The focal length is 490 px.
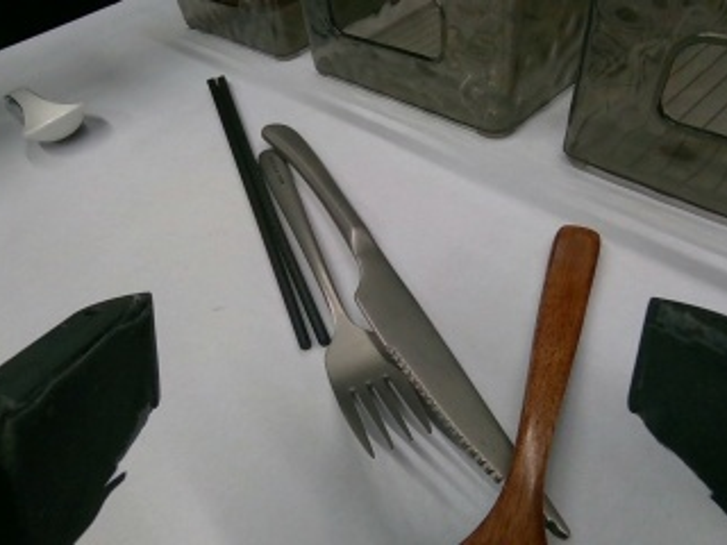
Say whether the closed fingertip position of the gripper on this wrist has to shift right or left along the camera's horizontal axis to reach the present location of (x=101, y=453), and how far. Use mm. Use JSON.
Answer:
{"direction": "left", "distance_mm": 43}

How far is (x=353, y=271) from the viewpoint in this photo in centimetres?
20.0

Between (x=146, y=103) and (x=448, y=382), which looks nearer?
(x=448, y=382)

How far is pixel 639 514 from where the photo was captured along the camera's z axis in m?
0.129

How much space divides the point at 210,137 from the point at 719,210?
0.253 meters

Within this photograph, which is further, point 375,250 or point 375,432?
point 375,250

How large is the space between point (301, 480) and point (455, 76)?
0.624 feet

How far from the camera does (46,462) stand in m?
0.059

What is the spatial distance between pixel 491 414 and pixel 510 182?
0.111 m

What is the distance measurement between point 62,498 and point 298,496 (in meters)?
0.093

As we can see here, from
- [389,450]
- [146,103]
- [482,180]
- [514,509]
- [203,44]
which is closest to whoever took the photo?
[514,509]

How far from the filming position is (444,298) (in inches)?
7.28

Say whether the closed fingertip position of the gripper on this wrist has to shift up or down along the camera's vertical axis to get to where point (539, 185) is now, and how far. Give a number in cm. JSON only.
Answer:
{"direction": "up", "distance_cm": 4.6}

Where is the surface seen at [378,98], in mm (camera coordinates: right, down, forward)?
(8, -101, 287)

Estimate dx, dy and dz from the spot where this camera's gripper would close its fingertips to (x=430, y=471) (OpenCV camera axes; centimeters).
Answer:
(1.6, 4.9, 3.1)

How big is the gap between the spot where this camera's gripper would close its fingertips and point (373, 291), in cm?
7.4

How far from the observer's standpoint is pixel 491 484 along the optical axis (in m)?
0.139

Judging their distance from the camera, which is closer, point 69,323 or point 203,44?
point 69,323

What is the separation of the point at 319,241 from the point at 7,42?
52.7 centimetres

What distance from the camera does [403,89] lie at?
27.0 cm

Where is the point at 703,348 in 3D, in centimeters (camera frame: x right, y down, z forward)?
(4.9, 1.1, 7.2)

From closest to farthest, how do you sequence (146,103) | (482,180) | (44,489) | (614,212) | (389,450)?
(44,489) < (389,450) < (614,212) < (482,180) < (146,103)

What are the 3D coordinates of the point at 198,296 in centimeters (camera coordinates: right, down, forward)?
(-7.0, 1.0, 20.6)

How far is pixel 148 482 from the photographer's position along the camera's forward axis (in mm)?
155

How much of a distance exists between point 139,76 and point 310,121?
0.587 feet

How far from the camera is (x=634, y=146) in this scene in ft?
0.638

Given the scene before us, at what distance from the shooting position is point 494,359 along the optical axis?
0.540 feet
